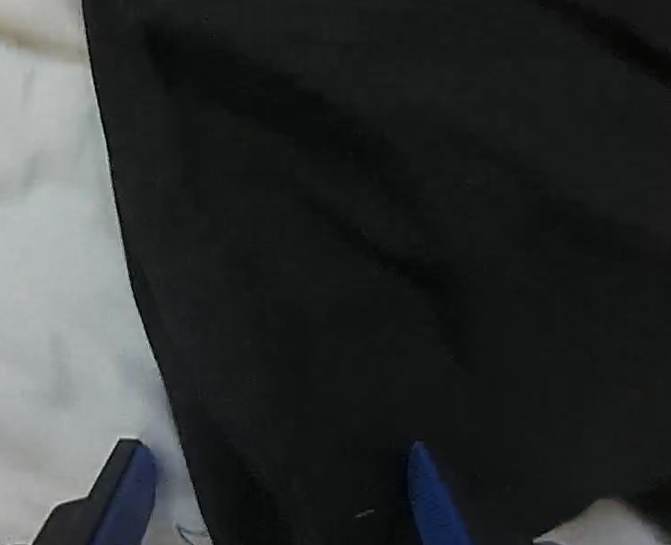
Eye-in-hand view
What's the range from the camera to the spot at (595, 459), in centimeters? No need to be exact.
Maybe 13 cm.

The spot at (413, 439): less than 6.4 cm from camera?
Nope

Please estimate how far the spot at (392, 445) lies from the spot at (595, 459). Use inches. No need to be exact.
Straight line: 2 in.

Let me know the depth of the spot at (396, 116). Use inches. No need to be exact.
5 in, roughly.

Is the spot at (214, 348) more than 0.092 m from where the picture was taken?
Yep

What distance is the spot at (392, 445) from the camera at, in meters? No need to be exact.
0.13 m or so.

